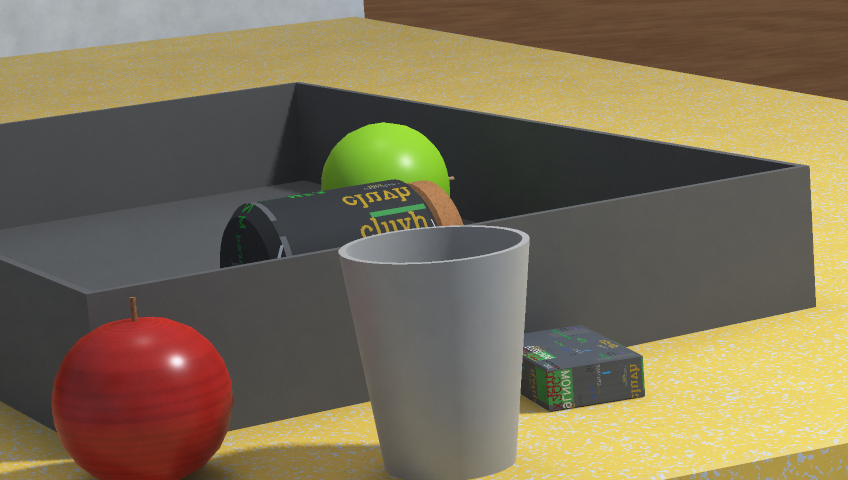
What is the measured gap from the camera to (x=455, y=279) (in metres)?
0.99

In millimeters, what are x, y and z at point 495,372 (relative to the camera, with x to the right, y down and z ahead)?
(30, 55, 1010)

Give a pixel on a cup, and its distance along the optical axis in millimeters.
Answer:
(441, 345), 998 millimeters

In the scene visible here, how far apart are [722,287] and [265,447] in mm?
282

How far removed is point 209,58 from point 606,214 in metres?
1.52

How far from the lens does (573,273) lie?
3.948 ft

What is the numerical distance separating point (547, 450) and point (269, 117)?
0.76 meters

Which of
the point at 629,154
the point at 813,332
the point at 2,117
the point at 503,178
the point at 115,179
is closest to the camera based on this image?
the point at 813,332

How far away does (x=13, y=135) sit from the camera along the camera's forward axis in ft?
5.51

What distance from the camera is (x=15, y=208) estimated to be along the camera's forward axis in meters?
1.69

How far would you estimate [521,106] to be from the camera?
211.4 centimetres

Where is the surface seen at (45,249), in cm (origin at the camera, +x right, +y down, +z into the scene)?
(-24.7, 0.6, 159.6)

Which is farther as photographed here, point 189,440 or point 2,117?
point 2,117

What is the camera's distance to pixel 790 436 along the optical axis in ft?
3.43

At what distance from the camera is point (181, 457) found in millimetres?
1019

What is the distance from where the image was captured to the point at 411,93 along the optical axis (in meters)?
2.26

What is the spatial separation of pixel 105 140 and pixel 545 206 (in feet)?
1.22

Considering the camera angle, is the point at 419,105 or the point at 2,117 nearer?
the point at 419,105
